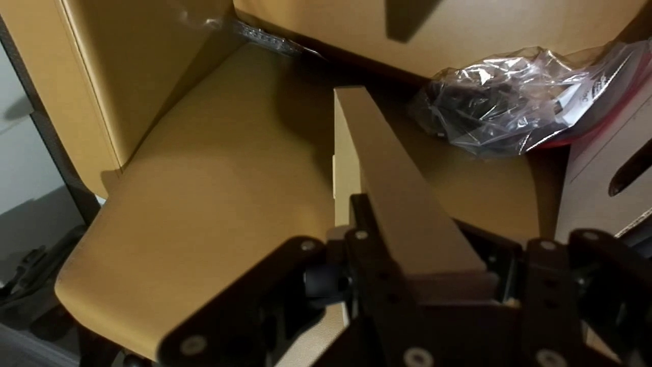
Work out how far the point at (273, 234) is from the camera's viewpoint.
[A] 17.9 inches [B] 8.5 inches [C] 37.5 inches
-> A
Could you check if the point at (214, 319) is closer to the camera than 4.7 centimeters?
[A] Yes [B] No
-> B
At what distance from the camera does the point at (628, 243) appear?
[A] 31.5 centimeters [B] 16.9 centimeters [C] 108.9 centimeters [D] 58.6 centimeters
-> A
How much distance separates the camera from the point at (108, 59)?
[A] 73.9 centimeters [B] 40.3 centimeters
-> B
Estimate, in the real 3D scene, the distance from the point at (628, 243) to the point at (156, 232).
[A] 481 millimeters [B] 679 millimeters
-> A
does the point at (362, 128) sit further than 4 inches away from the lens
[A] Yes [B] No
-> A
